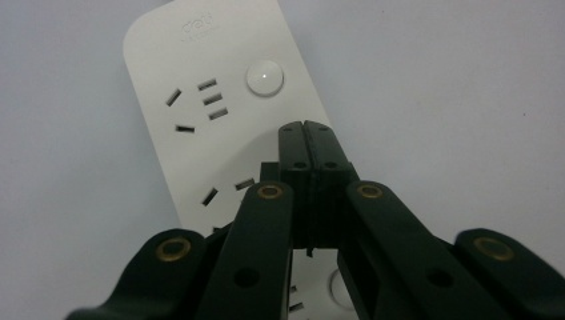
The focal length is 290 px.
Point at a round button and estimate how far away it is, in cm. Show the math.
Pixel: (265, 76)
Endpoints: (247, 78), (283, 78)
Apparent size = 283 - 247 = 36 px
Real size: about 1.5 cm
Distance = focal length * real size / apparent size = 290 * 1.5 / 36 = 12.1 cm
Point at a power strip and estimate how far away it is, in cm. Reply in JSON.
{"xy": [224, 87], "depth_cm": 11.8}
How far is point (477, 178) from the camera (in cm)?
13.7
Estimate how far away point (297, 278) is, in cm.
10.8
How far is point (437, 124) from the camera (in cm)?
14.1
